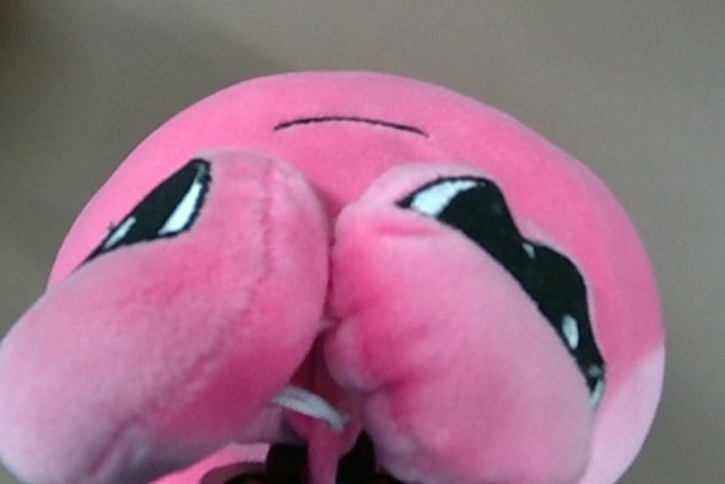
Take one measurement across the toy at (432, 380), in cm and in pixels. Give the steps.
Real size ~ 14.6 cm
Edge pixels: (85, 209), (621, 473)
Size in pixels = sqrt((621 - 85)**2 + (473 - 209)**2) = 597 px
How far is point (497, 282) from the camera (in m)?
0.119
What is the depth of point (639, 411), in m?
0.184
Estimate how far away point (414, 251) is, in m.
0.118
